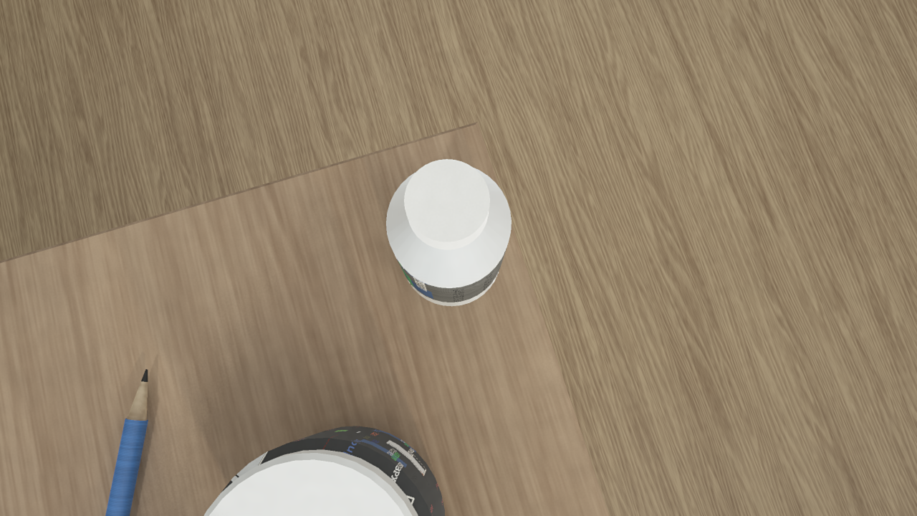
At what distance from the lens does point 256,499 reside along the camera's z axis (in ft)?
0.687

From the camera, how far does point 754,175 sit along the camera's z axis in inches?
46.87

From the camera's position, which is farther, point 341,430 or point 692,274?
point 692,274

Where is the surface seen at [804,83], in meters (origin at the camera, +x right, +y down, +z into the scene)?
(0.662, -0.334, 1.226)

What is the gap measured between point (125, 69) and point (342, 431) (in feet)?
3.999

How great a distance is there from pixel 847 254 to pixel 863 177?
0.506 ft

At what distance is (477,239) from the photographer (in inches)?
9.29

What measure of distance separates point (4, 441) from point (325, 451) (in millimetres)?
193

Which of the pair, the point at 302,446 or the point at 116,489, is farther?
the point at 116,489

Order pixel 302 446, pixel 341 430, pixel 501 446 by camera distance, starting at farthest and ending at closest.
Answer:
pixel 501 446 > pixel 341 430 > pixel 302 446

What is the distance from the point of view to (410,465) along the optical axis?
0.254m

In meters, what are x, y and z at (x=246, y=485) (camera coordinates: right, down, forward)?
(-0.070, 0.075, 0.210)

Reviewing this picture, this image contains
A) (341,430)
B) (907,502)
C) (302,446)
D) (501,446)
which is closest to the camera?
(302,446)

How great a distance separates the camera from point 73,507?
30.0 centimetres

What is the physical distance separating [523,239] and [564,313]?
153 millimetres

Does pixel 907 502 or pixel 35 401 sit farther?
pixel 907 502

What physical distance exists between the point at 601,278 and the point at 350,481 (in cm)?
98.9

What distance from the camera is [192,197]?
1.187 m

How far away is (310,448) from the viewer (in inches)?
9.00

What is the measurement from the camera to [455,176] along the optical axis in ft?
0.738

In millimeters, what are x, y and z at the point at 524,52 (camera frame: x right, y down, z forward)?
(127, -398, 1241)

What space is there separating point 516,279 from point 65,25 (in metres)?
1.318

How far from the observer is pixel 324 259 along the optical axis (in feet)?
1.058
